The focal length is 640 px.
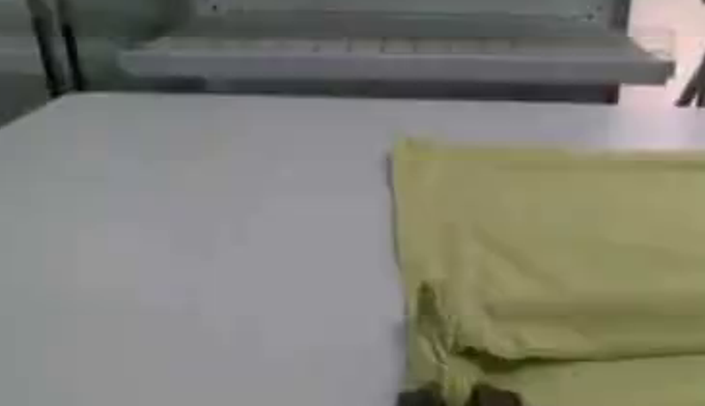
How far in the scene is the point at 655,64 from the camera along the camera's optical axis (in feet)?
3.292

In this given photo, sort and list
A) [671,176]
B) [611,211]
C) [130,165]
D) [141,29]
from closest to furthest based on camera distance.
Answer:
[611,211], [671,176], [130,165], [141,29]

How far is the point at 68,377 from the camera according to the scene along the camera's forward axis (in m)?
0.246

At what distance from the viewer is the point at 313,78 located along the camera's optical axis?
1061mm

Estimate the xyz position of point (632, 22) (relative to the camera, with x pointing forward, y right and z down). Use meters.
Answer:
(1.324, 0.597, -0.384)

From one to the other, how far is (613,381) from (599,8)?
1.263 metres

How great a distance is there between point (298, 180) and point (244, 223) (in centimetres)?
6.6

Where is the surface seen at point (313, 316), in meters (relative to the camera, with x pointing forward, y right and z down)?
(0.277, -0.016, 0.049)

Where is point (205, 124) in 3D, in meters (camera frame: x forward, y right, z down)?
(0.529, -0.115, -0.061)

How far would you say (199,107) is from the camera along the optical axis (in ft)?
1.886

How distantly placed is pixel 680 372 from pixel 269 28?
1.125m

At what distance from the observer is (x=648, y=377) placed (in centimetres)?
22.4

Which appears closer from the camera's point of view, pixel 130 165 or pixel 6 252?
pixel 6 252

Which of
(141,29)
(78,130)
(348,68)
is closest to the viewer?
(78,130)

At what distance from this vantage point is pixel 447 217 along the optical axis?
1.157 ft

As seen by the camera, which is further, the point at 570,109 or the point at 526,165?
the point at 570,109

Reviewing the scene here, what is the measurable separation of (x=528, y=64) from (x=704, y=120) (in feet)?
1.716

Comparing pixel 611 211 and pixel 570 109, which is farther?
pixel 570 109

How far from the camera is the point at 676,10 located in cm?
132.7

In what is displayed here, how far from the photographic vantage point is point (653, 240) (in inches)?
12.66

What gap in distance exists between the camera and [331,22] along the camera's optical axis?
1.270 metres

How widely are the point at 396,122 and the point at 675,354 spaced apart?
328 mm
